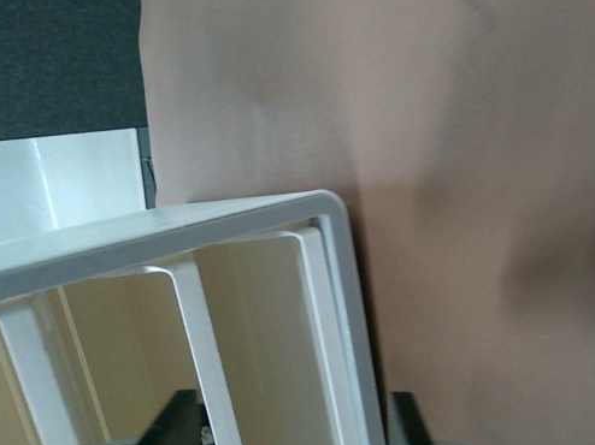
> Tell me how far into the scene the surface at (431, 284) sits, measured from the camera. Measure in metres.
0.207 metres
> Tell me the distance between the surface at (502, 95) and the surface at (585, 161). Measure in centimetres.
3.7 centimetres
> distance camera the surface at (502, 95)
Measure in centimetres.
15.8 centimetres
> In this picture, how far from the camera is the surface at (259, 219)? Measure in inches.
8.7 inches
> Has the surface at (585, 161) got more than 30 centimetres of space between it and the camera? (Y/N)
N
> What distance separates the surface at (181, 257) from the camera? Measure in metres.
0.213 metres
